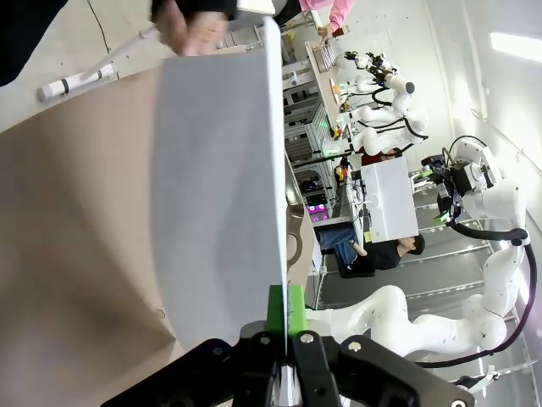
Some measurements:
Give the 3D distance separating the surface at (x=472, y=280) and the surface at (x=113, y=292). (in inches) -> 163.6 inches
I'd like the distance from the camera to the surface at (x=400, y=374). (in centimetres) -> 7.9 centimetres
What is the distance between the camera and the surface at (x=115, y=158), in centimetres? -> 29.1 centimetres
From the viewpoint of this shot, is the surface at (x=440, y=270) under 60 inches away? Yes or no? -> no
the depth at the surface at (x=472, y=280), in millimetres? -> 3250 millimetres
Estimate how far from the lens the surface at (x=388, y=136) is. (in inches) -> 80.3 inches
